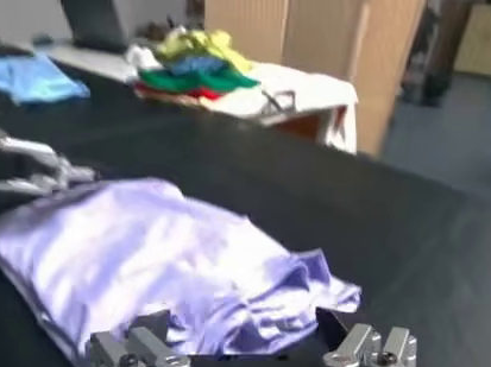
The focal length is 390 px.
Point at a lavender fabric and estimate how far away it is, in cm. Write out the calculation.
Position in the image: (119, 251)
Opposite edges: (12, 280), (324, 256)
Apparent size = sqrt((324 - 12)^2 + (280 - 256)^2) = 313 px
Physical size ≈ 25.1 cm
Depth = focal length * physical size / apparent size = 390 * 25.1 / 313 = 31.3 cm
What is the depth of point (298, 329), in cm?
28.6
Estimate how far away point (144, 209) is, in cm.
35.6
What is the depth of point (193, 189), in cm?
51.5
